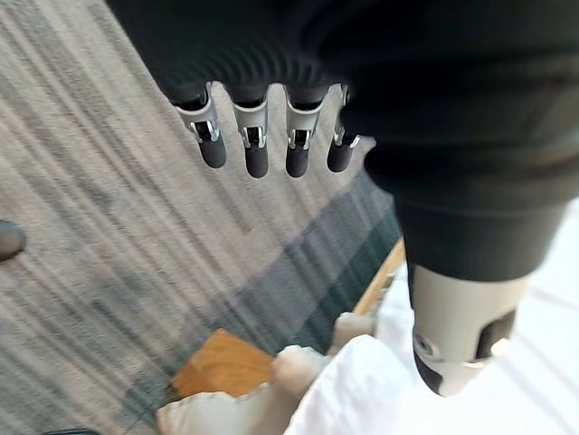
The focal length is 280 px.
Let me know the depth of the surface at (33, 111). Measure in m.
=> Roughly 0.468 m.
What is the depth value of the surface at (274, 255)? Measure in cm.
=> I'd say 74.6 cm.
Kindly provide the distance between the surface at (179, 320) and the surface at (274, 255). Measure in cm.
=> It comes to 27.0 cm.
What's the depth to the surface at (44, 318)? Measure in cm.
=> Roughly 48.3 cm from the viewpoint.
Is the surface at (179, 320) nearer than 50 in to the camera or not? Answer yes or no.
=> Yes.
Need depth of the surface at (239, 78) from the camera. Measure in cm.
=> Estimated at 7.6 cm.
